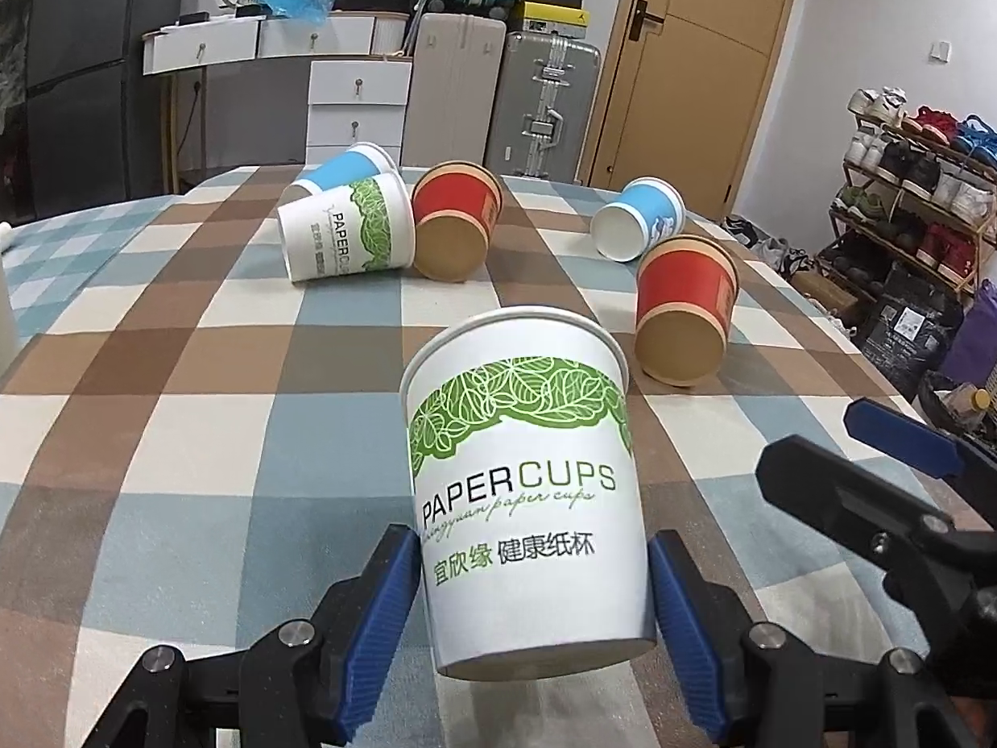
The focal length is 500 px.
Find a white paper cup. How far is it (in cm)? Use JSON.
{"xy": [525, 492], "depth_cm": 10.5}
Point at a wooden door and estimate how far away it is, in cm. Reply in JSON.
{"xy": [694, 40], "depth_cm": 182.9}
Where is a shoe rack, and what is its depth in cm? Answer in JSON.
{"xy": [924, 201], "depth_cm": 115.4}
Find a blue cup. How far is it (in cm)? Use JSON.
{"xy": [638, 218], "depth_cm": 40.1}
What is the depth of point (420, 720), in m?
0.126
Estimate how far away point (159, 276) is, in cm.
28.6
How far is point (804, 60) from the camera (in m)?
1.784
